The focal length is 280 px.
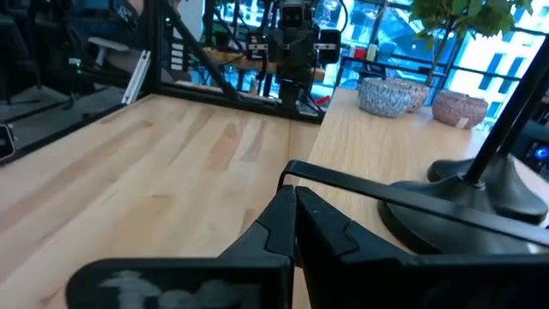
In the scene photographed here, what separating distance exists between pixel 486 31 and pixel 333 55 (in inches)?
11.22

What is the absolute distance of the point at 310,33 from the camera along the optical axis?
0.536 metres

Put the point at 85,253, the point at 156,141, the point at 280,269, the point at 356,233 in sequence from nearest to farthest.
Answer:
the point at 280,269, the point at 356,233, the point at 85,253, the point at 156,141

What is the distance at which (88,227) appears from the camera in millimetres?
290

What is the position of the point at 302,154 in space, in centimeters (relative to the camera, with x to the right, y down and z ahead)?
(5.8, 0.0, 55.2)

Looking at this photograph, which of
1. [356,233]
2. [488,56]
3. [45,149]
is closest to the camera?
[356,233]

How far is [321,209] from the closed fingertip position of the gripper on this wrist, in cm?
2.6

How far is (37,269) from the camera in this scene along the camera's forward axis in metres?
0.239

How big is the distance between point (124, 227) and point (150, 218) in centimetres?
2.8

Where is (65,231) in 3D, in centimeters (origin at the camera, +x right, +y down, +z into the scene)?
(-21.0, 7.8, 28.0)

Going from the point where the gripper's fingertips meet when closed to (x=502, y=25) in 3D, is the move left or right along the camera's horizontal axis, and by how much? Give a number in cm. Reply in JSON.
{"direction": "right", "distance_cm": 40.2}

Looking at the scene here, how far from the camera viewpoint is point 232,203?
1.221ft

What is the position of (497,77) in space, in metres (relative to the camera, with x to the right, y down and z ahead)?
(2.863, -0.969, 3.521)

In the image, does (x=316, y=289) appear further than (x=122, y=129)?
No

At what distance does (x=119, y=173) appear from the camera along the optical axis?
38.5 cm

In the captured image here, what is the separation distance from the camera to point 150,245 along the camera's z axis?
283 millimetres

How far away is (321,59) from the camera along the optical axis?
54.7cm

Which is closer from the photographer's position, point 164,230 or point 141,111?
point 164,230

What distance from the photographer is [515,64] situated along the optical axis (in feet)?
11.238

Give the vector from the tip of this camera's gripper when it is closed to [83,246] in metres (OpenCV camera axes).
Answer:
(-0.193, 0.071, 0.158)

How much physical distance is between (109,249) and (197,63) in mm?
599

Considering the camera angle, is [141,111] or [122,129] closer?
[122,129]

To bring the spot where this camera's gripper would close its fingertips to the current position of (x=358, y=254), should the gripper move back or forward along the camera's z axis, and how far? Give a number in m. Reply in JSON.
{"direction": "back", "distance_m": 0.051}

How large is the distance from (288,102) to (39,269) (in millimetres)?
584

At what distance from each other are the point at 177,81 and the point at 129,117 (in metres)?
0.229

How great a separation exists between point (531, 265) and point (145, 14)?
2.557 feet

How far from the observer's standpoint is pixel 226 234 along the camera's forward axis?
0.317m
